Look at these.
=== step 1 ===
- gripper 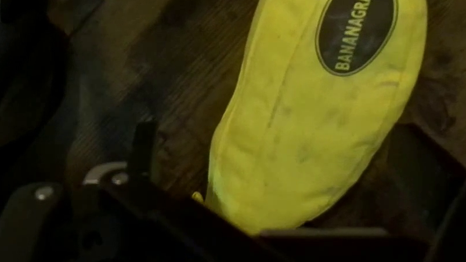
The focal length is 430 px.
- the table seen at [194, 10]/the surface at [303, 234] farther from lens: table seen at [194, 10]
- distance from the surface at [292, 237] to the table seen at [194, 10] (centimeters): 17
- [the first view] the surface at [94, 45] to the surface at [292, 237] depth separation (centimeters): 14
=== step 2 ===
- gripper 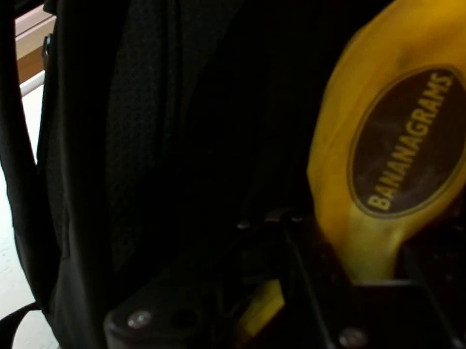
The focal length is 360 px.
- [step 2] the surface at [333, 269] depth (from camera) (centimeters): 9
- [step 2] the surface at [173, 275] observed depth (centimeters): 10
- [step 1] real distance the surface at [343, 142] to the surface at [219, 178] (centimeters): 7
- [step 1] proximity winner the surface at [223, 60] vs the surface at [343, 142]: surface at [343, 142]
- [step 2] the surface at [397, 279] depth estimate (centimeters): 10
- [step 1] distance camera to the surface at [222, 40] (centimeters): 24
